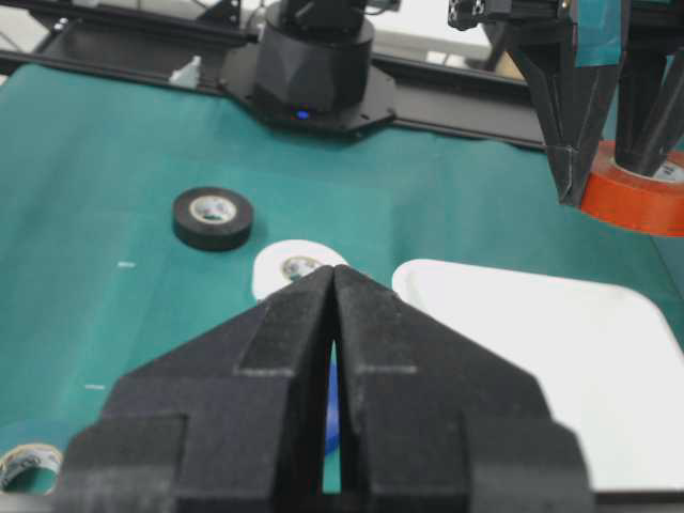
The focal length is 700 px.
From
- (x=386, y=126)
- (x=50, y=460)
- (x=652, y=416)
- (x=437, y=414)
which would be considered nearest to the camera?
(x=437, y=414)

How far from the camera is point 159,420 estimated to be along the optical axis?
84 mm

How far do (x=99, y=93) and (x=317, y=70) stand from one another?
0.225 m

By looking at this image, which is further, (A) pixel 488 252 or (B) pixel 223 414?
(A) pixel 488 252

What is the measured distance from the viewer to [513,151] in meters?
0.806

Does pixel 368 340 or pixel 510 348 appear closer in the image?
pixel 368 340

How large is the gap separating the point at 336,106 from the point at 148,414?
27.28 inches

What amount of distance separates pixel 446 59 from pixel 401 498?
1108 millimetres

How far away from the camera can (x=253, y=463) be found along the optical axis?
77 millimetres

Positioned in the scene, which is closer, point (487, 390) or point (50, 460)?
point (487, 390)

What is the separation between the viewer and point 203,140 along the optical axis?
687 millimetres

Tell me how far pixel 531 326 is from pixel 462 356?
482 millimetres

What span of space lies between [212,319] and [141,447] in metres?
0.435

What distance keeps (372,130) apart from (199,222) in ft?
0.926

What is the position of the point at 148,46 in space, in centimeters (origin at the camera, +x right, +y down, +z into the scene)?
(-22.3, -25.8, 81.7)

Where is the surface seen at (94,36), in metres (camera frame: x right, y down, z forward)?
(-0.282, -0.266, 0.807)

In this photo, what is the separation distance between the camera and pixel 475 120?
845 millimetres

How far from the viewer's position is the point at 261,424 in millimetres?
84

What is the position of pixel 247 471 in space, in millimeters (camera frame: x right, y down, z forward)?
(-10, 23, 77)

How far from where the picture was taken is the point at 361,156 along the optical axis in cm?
72.7

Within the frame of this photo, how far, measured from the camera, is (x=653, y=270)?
681 millimetres

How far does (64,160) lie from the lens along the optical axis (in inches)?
24.23

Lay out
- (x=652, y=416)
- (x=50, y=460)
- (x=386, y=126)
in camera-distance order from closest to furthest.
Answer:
(x=50, y=460) < (x=652, y=416) < (x=386, y=126)
